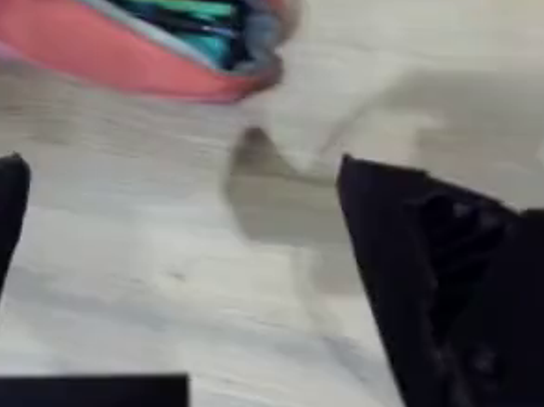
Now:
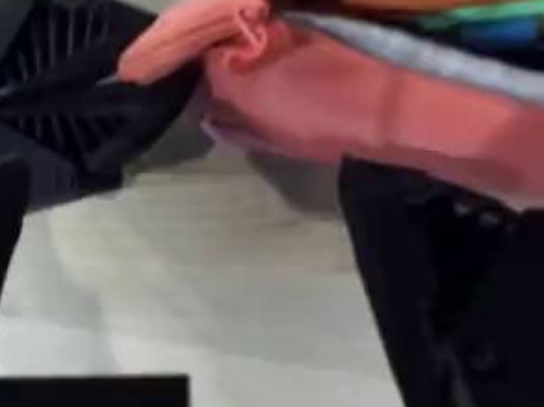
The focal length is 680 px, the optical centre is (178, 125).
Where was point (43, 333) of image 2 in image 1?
out of view
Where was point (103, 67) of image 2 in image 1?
out of view
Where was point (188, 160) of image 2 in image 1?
out of view
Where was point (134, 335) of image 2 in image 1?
out of view
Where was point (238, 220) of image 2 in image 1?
out of view
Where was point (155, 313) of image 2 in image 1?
out of view
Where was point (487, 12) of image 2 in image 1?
out of view
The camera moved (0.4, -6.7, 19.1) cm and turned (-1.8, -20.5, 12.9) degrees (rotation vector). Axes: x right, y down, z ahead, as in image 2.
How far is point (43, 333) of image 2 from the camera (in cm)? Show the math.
Same point in image 1: out of view, so can't triangulate
Depth ≈ 42.1 cm
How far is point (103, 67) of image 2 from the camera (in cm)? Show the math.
Same point in image 1: out of view, so can't triangulate
Depth ≈ 27.4 cm
